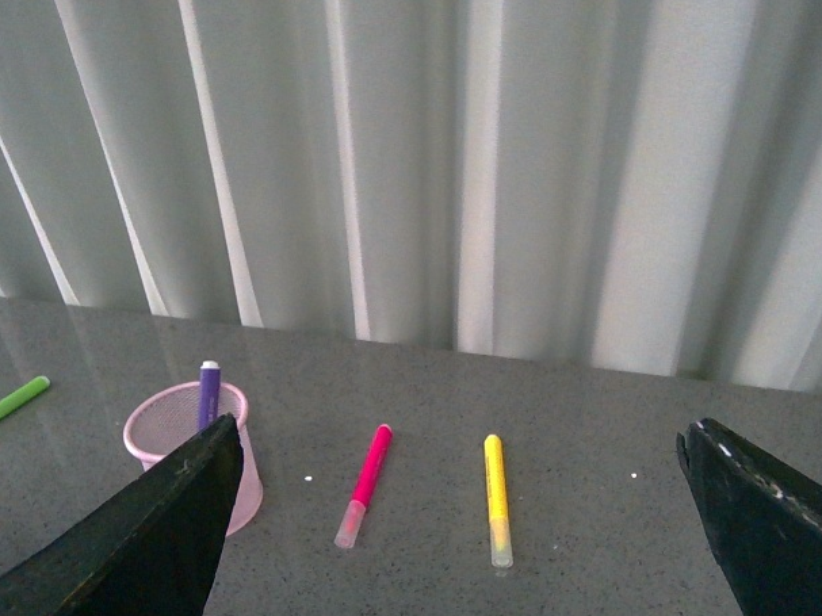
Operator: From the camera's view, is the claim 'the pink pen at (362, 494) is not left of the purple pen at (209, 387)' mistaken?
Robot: no
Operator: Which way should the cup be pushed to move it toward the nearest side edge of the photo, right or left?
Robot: left
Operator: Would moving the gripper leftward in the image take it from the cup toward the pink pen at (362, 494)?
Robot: no
